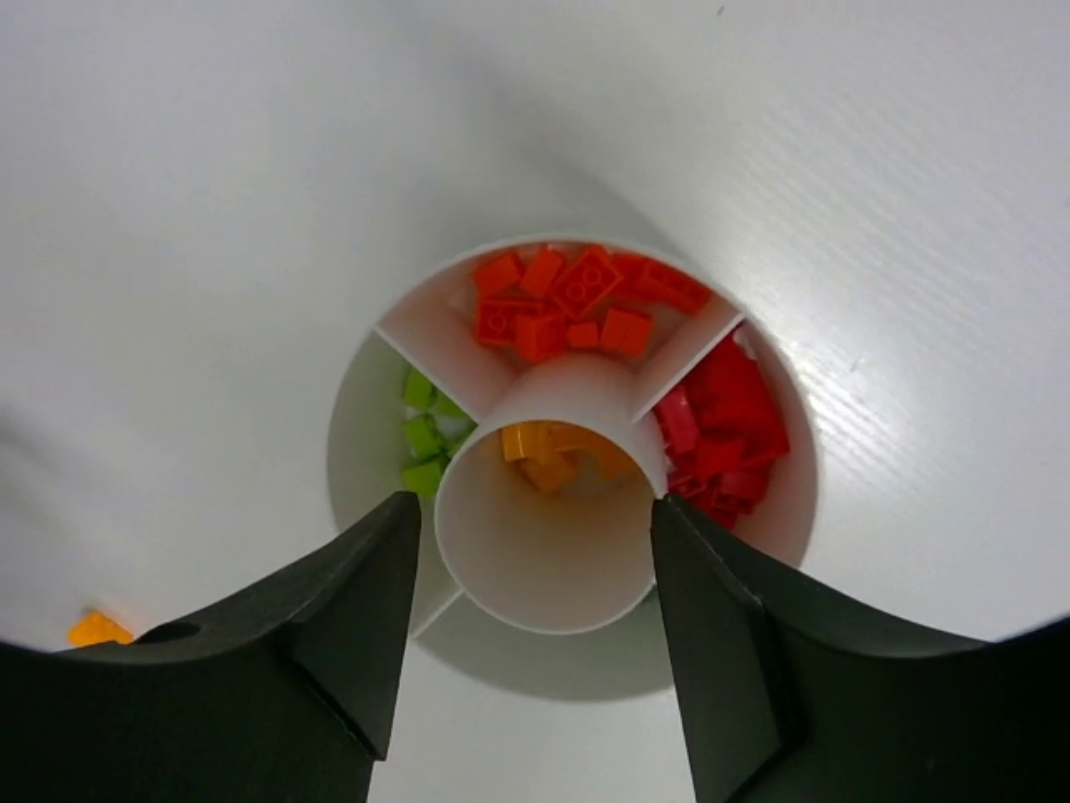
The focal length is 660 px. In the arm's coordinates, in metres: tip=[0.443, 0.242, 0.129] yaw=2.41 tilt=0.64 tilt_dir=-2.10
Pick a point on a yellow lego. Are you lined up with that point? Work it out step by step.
Yellow lego: at (94, 628)
Where the gripper would land, going straight down: (584, 388)
Offset right in the picture ≈ -0.262 m
Offset up in the picture ≈ -0.136 m
Picture right, in the arm's axes = (cos(yaw), sin(yaw)) = (cos(2.41), sin(2.41)) = (-0.744, 0.668)
Picture up, in the arm's axes = (-sin(yaw), cos(yaw)) = (-0.668, -0.744)
Move = offset right · picture right + offset up · picture up = -0.262 · (-0.744, 0.668) + (-0.136) · (-0.668, -0.744) = (0.286, -0.074) m
Goal = tip + move = (0.443, 0.242) + (0.286, -0.074) = (0.729, 0.168) m
Distance to move = √(0.286² + (-0.074)²) = 0.295 m
Lined up (within 0.02 m)? 0.295 ≥ 0.02, so no
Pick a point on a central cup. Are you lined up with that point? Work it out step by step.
Central cup: at (559, 564)
Where the gripper would land, going straight down: (584, 388)
Offset right in the picture ≈ -0.001 m
Offset up in the picture ≈ -0.038 m
Picture right, in the arm's axes = (cos(yaw), sin(yaw)) = (cos(2.41), sin(2.41)) = (-0.744, 0.668)
Picture up, in the arm's axes = (-sin(yaw), cos(yaw)) = (-0.668, -0.744)
Move = offset right · picture right + offset up · picture up = -0.001 · (-0.744, 0.668) + (-0.038) · (-0.668, -0.744) = (0.026, 0.028) m
Goal = tip + move = (0.443, 0.242) + (0.026, 0.028) = (0.469, 0.270) m
Distance to move = √(0.026² + 0.028²) = 0.038 m
Lined up (within 0.02 m)? 0.038 ≥ 0.02, so no
